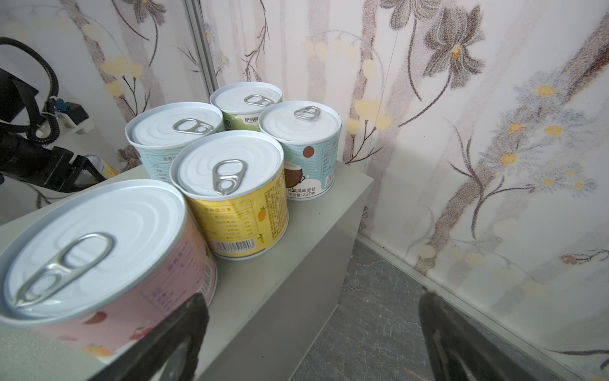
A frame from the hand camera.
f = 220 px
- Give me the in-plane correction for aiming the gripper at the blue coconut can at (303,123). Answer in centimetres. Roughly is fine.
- 1 cm to the left and 4 cm up
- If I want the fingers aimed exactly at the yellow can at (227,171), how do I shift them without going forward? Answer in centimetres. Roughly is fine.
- 6 cm to the left and 3 cm up
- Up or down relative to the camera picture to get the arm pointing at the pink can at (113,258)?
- up
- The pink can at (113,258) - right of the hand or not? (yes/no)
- no
